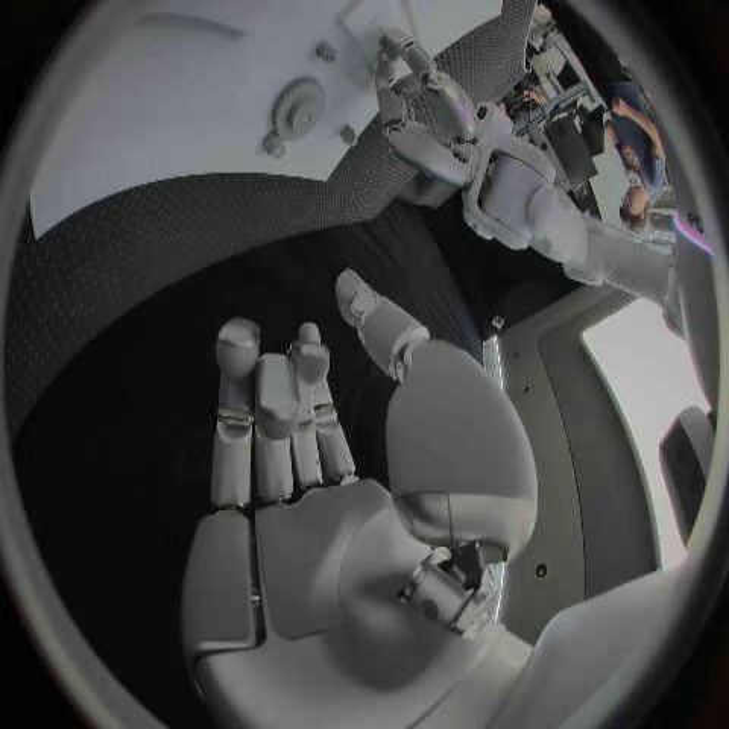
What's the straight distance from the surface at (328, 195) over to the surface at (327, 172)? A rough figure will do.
About 3 in, straight-line.
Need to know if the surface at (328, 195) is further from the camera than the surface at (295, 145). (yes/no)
Yes.
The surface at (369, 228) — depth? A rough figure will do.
The camera is 60 in from the surface at (369, 228).
